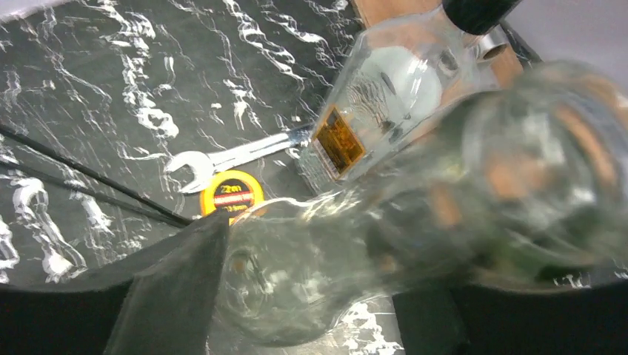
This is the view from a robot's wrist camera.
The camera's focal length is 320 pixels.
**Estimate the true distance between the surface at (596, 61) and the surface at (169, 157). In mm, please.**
625 millimeters

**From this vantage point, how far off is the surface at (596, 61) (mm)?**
485 millimeters

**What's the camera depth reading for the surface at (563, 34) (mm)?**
498 millimeters

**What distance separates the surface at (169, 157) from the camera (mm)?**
325 millimeters

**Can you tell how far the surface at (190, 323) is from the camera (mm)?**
103 millimeters

